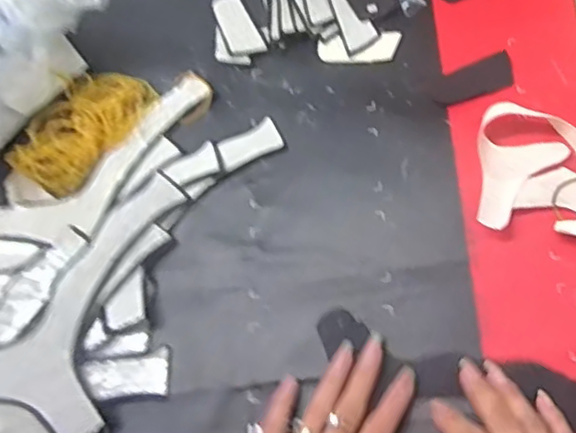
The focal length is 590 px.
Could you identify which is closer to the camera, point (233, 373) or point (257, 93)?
point (233, 373)

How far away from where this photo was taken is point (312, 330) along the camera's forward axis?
425 millimetres

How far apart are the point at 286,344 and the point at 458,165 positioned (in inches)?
7.11

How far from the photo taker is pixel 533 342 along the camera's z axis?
37.6 centimetres

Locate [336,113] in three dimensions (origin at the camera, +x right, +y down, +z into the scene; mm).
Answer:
(41, -84, 480)

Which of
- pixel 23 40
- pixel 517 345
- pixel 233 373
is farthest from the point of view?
pixel 23 40

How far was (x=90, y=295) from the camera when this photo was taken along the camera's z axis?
17.80 inches

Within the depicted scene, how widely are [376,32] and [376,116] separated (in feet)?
0.269

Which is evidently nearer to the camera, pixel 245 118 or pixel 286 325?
pixel 286 325

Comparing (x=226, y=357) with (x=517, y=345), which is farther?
(x=226, y=357)

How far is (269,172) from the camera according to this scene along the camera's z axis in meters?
0.480

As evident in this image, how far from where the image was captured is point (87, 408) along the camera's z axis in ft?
1.403

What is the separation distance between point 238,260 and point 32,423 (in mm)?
157

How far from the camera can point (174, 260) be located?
0.469 m

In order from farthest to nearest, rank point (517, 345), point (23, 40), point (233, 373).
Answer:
point (23, 40) > point (233, 373) > point (517, 345)

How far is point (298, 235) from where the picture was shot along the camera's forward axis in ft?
1.486

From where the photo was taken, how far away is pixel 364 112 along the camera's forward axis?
0.471m

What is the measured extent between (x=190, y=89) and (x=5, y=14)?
131mm

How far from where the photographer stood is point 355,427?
0.376 metres

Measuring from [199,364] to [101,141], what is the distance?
0.641ft

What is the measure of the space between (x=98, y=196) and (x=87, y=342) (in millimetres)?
112

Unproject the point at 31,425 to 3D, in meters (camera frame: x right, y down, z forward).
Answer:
(-0.152, 0.129, 0.424)

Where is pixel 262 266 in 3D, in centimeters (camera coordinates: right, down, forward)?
(-1.5, 3.6, 45.3)
